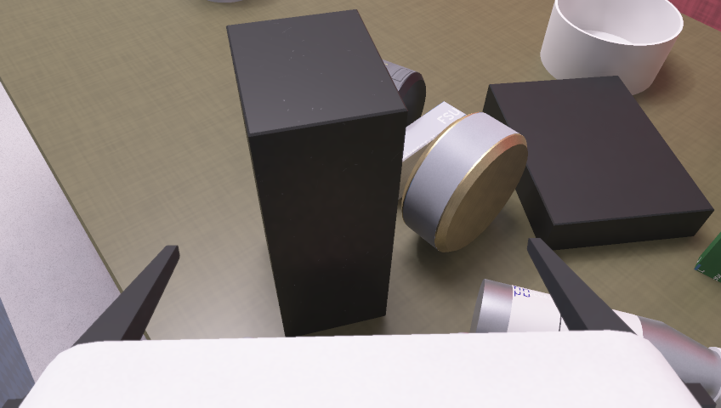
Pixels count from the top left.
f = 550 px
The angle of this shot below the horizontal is 49°.
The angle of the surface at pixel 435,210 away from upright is 20°.
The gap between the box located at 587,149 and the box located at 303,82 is 11.2 cm.
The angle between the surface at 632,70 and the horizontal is 89°.
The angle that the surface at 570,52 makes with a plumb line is 1°.
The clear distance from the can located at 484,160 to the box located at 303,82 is 2.1 cm.
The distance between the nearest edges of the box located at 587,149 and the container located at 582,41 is 0.8 cm.
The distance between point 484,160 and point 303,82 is 12.3 cm.
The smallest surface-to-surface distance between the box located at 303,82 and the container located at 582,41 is 23.8 cm.
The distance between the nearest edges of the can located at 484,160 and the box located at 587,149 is 1.1 cm.
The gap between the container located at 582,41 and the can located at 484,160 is 14.9 cm.
